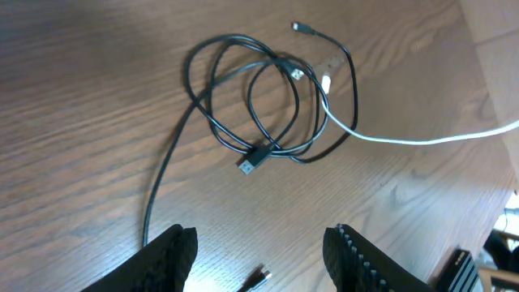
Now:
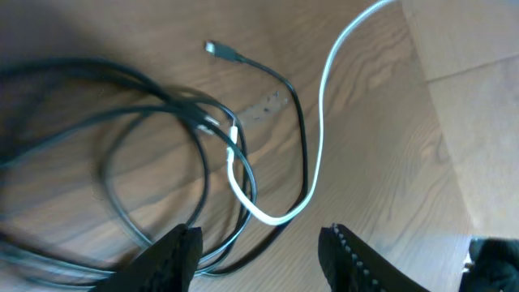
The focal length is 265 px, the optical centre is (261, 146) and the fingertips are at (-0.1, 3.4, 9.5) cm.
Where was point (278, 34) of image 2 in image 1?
[338, 14]
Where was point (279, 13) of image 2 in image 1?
out of view
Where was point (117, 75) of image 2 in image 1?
[251, 44]
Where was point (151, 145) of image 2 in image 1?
[267, 83]
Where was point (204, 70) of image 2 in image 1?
[291, 40]
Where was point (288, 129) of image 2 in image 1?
[344, 79]
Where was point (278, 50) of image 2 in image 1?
[337, 25]
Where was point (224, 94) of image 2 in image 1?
[303, 56]
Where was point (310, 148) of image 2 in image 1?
[359, 93]
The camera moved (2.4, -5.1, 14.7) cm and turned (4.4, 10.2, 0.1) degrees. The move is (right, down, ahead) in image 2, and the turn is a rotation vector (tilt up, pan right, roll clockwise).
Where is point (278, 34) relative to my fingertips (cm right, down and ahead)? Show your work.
Match in image 1: (338, 14)
Lens distortion: small
With the camera's turn undone = (338, 14) rotated by (-4.4, -10.2, -0.1) degrees = (287, 42)
Disparity in x = 287 − 278 = 9 px, too small to triangulate
Depth ≈ 28.6 cm
Right of the camera = (x − centre x) × depth / focal length = (278 − 261) × 28.6 / 265 = 1.8 cm
Down from the camera = (y − centre y) × depth / focal length = (34 − 146) × 28.6 / 265 = -12.1 cm
Offset = (right, down, depth) − fingertips = (1.8, -12.1, 28.6) − (-0.1, 3.4, 9.5) = (1.9, -15.5, 19.1) cm
Is that point where the fingertips would close? no
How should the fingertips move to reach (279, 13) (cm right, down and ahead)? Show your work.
Match in image 1: out of view, so can't triangulate
Depth ≈ 29.2 cm
Right of the camera = (x − centre x) × depth / focal length = (279 − 261) × 29.2 / 265 = 2.0 cm
Down from the camera = (y − centre y) × depth / focal length = (13 − 146) × 29.2 / 265 = -14.7 cm
Offset = (right, down, depth) − fingertips = (2.0, -14.7, 29.2) − (-0.1, 3.4, 9.5) = (2.1, -18.1, 19.7) cm
Is that point where the fingertips would close? no
